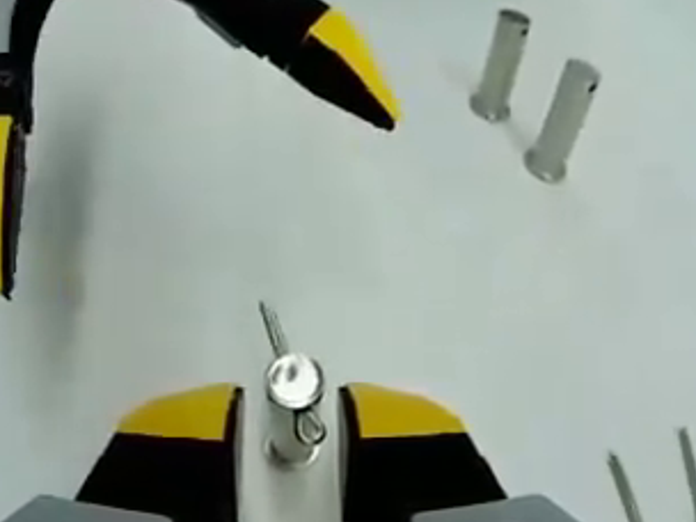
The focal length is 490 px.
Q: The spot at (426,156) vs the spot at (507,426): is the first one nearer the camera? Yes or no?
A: No.
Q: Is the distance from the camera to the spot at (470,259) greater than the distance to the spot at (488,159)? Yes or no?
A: No.
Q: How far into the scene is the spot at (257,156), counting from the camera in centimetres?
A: Around 24.0 cm.
